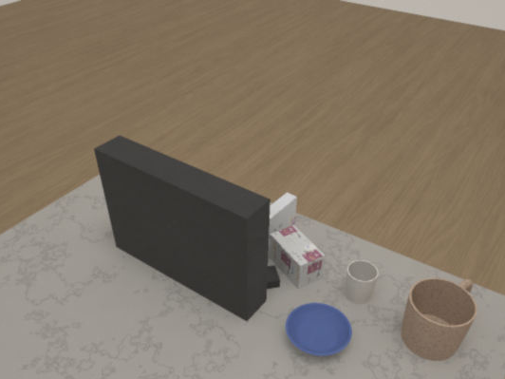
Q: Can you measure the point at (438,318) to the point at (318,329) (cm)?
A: 15.5
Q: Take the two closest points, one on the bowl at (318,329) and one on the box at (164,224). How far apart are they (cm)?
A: 4.3
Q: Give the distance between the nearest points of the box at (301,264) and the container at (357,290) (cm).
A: 3.4
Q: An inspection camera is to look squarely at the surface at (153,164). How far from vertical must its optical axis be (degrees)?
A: 0
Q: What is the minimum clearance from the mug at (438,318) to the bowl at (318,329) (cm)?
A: 6.3
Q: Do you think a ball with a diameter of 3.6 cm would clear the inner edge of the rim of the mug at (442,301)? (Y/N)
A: Y
